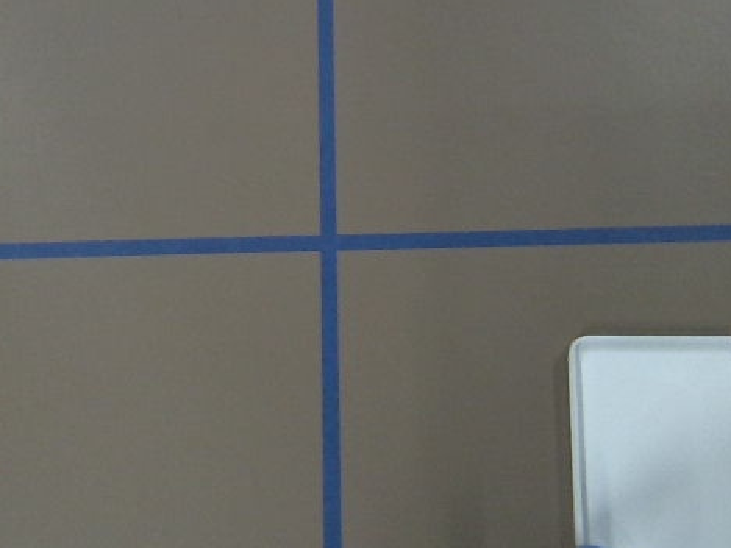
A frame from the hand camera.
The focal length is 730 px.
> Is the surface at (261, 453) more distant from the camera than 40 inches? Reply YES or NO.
NO
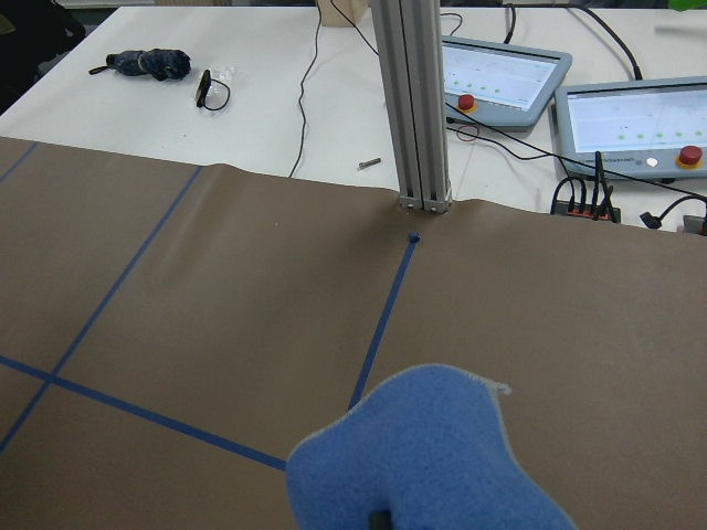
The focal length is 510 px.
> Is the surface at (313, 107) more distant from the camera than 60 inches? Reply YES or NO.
NO
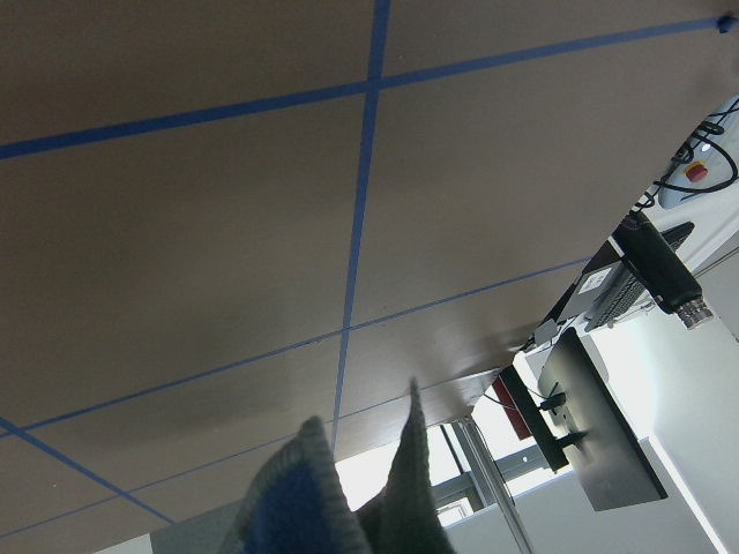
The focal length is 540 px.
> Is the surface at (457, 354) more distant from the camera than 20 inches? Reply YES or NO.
YES
